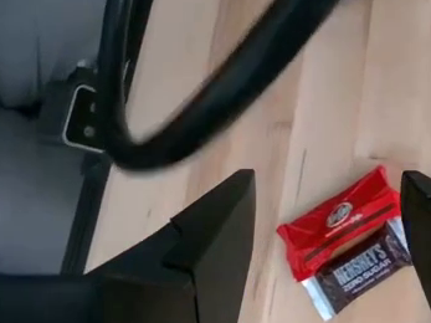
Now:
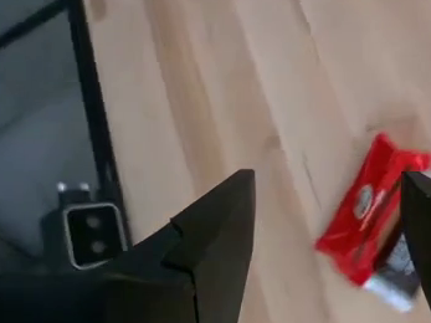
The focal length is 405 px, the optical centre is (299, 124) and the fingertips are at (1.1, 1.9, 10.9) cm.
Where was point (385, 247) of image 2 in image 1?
[338, 259]
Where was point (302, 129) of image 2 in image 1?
[316, 128]
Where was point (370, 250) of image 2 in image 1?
[324, 256]
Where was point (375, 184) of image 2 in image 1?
[357, 206]
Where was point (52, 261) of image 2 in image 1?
[44, 128]
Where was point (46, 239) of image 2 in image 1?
[42, 103]
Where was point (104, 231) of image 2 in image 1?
[100, 120]
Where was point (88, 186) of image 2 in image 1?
[100, 70]
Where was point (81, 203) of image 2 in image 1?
[92, 85]
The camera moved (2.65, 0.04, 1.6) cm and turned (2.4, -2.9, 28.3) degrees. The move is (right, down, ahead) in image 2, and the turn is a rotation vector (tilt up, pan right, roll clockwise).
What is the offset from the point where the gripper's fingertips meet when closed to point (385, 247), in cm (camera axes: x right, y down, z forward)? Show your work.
Same point in image 1: (338, 259)
Lens distortion: small
Corrected for the turn = (338, 259) rotated by (-2.4, 2.9, -28.3) degrees = (424, 238)
Parallax in x = 424 - 385 = 39 px
Pixels from centre = 424 - 299 = 125 px
Depth = (focal length * move right - pixels from centre * move ahead) / parallax = (405 * 2.65 - 125 * 1.6) / 39 = (1073.25 - 200) / 39 = 873.25 / 39 = 22.4 cm
Right of the camera = (x - centre x) * depth / focal length = (385 - 299) * 22.4 / 405 = 4.8 cm
Down from the camera = (y - centre y) * depth / focal length = (247 - 124) * 22.4 / 405 = 6.8 cm
Offset = (right, down, depth) - fingertips = (4.8, 6.8, 22.4) - (1.1, 1.9, 10.9) = (3.7, 4.9, 11.5) cm
Would the fingertips close on that exact spot? no
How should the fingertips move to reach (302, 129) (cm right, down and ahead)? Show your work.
Same point in image 1: (316, 128)
Lens distortion: small
Corrected for the turn = (316, 128) rotated by (-2.4, 2.9, -28.3) degrees = (340, 131)
Parallax in x = 340 - 302 = 38 px
Pixels from centre = 340 - 299 = 41 px
Depth = (focal length * move right - pixels from centre * move ahead) / parallax = (405 * 2.65 - 41 * 1.6) / 38 = (1073.25 - 65.6) / 38 = 1007.65 / 38 = 26.5 cm
Right of the camera = (x - centre x) * depth / focal length = (302 - 299) * 26.5 / 405 = 0.2 cm
Down from the camera = (y - centre y) * depth / focal length = (129 - 124) * 26.5 / 405 = 0.3 cm
Offset = (right, down, depth) - fingertips = (0.2, 0.3, 26.5) - (1.1, 1.9, 10.9) = (-0.9, -1.6, 15.6) cm
Would the fingertips close on that exact spot? no
